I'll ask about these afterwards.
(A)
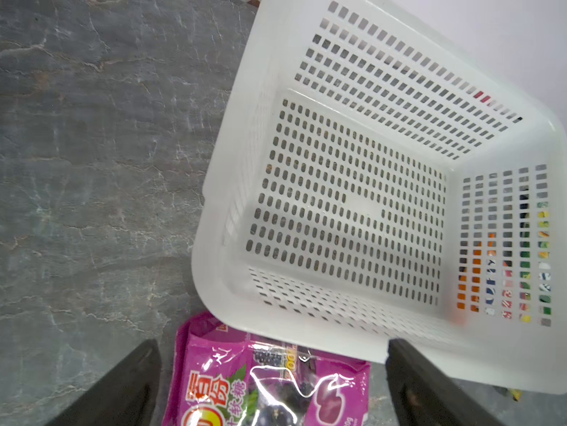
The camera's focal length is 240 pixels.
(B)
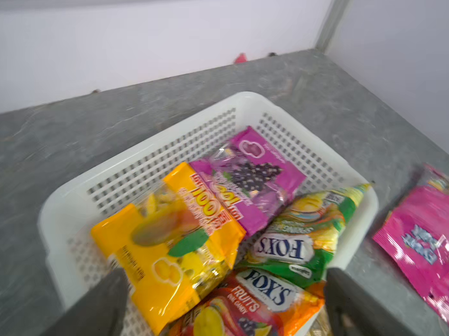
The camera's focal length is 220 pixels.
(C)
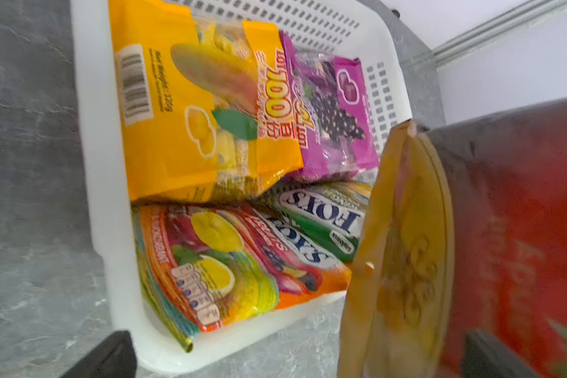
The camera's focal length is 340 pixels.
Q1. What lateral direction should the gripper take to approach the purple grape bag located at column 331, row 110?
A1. Right

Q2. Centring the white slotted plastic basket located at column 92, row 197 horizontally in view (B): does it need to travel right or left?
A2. Right

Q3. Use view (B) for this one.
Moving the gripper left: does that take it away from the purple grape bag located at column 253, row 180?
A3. Yep

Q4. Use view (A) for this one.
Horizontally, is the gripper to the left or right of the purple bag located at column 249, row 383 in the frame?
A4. Right

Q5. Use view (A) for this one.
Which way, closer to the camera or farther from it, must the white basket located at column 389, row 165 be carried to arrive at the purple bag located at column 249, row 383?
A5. Closer

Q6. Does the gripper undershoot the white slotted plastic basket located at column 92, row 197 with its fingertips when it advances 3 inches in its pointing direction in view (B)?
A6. Yep

